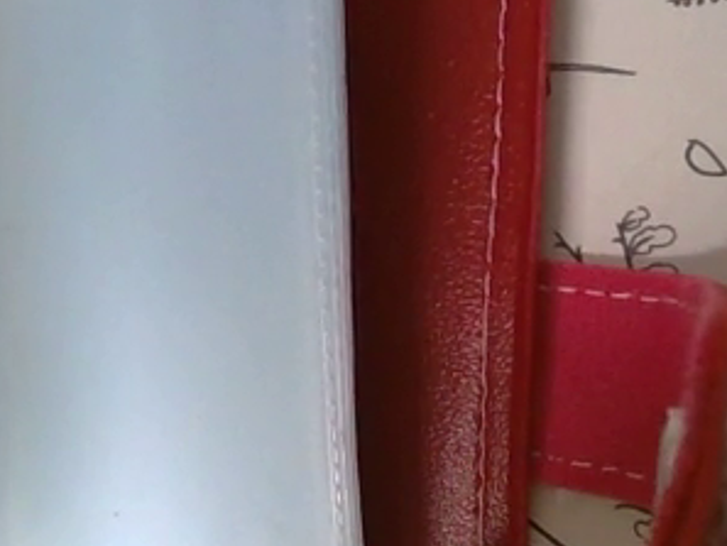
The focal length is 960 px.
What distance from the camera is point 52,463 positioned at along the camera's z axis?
11.1 cm

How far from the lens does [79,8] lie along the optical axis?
0.334ft

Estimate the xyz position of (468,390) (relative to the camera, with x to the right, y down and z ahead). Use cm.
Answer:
(1.0, 1.1, 8.9)

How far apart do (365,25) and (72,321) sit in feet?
0.15

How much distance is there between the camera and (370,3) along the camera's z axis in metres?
0.09

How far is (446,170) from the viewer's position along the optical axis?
8.9 cm

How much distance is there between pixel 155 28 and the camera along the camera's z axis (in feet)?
0.31

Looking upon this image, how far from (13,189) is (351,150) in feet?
0.14

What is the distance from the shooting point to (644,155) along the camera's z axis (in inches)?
3.38

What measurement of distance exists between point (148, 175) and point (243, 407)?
25 mm

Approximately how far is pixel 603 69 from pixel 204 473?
2.16 inches

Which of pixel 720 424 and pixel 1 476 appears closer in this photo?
pixel 720 424

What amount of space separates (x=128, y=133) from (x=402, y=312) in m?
0.03

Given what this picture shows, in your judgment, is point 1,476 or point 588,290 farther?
point 1,476

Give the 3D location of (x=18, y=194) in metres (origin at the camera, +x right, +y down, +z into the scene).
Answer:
(-0.038, -0.009, 0.111)

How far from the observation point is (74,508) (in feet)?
0.36

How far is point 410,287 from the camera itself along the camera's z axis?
92 millimetres

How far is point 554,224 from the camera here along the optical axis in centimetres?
9.1

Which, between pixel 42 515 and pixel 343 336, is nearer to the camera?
pixel 343 336

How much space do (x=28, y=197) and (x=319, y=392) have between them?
0.147 ft

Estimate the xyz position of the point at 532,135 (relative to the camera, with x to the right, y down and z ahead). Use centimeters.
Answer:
(1.5, -1.2, 8.6)
